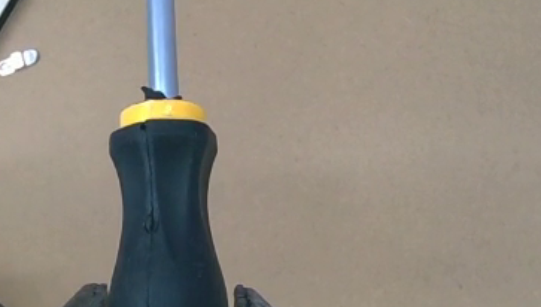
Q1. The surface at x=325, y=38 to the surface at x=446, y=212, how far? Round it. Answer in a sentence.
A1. They're about 10 cm apart.

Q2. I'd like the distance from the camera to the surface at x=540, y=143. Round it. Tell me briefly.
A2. Looks like 29 cm.

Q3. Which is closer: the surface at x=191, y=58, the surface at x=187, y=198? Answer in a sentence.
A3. The surface at x=187, y=198 is closest.

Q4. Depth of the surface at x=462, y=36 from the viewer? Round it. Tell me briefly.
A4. Close to 30 cm.

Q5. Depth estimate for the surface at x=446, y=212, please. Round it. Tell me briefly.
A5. Depth: 30 cm.

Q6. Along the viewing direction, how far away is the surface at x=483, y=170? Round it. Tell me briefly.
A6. Maybe 30 cm.

